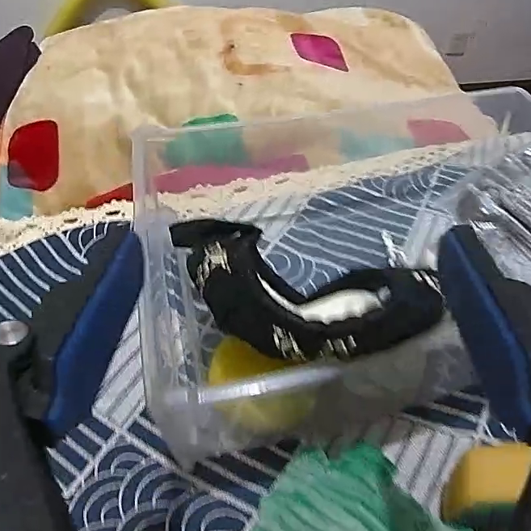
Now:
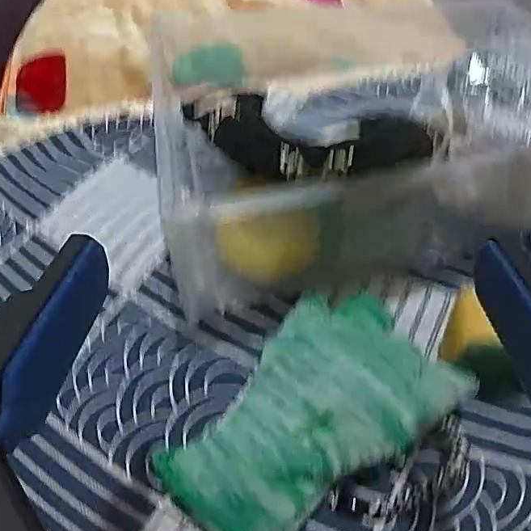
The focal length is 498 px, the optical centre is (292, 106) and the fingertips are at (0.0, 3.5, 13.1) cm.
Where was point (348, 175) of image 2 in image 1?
[346, 359]
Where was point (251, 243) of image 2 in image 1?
[244, 407]
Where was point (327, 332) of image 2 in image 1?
[326, 488]
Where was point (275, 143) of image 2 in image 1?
[268, 318]
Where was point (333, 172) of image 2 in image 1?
[330, 355]
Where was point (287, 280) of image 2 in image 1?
[283, 429]
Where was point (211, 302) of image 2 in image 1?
[204, 452]
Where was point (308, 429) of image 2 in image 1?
out of view
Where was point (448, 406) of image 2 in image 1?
out of view
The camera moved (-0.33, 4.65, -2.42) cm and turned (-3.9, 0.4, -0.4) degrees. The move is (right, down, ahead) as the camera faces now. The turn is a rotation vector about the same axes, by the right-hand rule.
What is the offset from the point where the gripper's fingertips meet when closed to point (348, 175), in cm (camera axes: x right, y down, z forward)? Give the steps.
In image 1: (346, 359)
Lens distortion: too large to triangulate
Depth by eye ≈ 17.8 cm
Right of the camera = (x - centre x) · depth / focal length = (348 - 292) · 17.8 / 498 = 2.0 cm
Down from the camera = (y - centre y) · depth / focal length = (175 - 106) · 17.8 / 498 = 2.5 cm
From the fingertips = (right, down, depth) - fingertips = (2.0, 2.5, 17.8) - (0.0, 3.5, 13.1) = (2.0, -1.0, 4.7) cm
If I closed now, would that point be between the fingertips? no
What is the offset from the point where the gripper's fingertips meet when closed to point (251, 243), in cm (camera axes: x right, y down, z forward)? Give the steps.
In image 1: (244, 407)
Lens distortion: too large to triangulate
Depth by eye ≈ 18.3 cm
Right of the camera ≈ -1.5 cm
Down from the camera ≈ 5.2 cm
From the fingertips = (right, down, depth) - fingertips = (-1.5, 5.2, 18.3) - (0.0, 3.5, 13.1) = (-1.5, 1.7, 5.2) cm
If I closed now, would that point be between the fingertips? no
